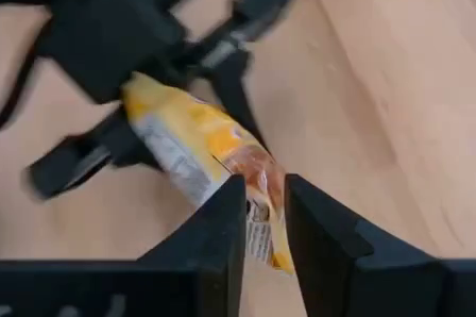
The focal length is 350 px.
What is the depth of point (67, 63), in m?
0.161
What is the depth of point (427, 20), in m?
0.284
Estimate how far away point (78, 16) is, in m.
0.155
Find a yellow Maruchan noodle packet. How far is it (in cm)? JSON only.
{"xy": [203, 148], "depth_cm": 15.1}
